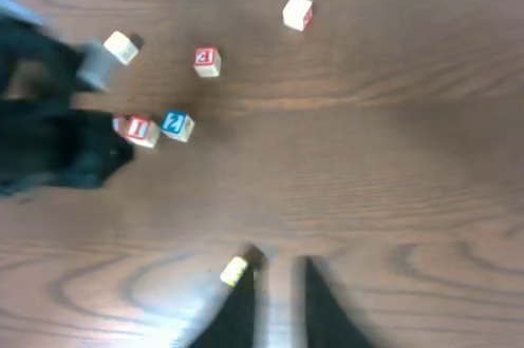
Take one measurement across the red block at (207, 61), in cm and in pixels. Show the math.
True size: about 4.1 cm
Edges: (207, 46), (207, 77)
Apparent size = 77 - 46 = 31 px
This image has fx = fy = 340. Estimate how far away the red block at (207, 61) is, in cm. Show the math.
Distance from the camera = focal length * true size / apparent size = 340 * 4.1 / 31 = 45.0 cm
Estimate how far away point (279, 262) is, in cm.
41.2
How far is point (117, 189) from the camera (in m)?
0.462
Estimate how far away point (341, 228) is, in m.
0.415
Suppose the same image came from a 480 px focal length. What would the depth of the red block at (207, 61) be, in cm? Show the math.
Distance from the camera = focal length * true size / apparent size = 480 * 4.1 / 31 = 63.5 cm
